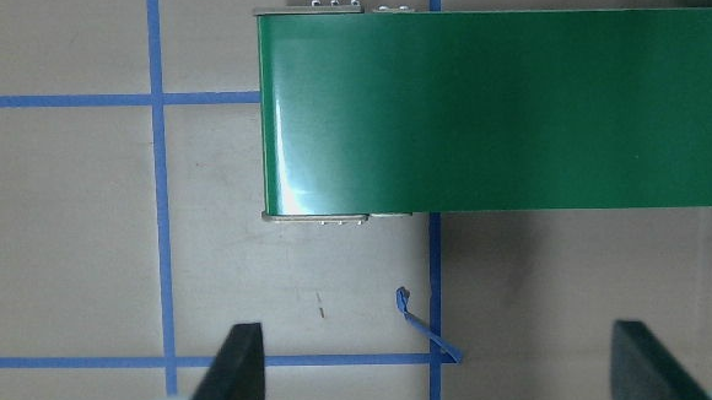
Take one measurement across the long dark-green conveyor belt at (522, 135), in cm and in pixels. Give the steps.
Physical size ≈ 14.5 cm
Opposite edges: (521, 12), (524, 209)
Size in pixels = √((524 − 521)² + (209 − 12)²) = 197 px
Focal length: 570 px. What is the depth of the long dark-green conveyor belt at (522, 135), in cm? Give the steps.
Depth = focal length × physical size / size in pixels = 570 × 14.5 / 197 = 42.0 cm
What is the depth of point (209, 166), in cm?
49.5
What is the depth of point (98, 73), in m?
0.487
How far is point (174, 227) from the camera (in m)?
0.500
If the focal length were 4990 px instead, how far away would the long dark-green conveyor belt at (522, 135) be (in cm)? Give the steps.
Depth = focal length × physical size / size in pixels = 4990 × 14.5 / 197 = 367.3 cm
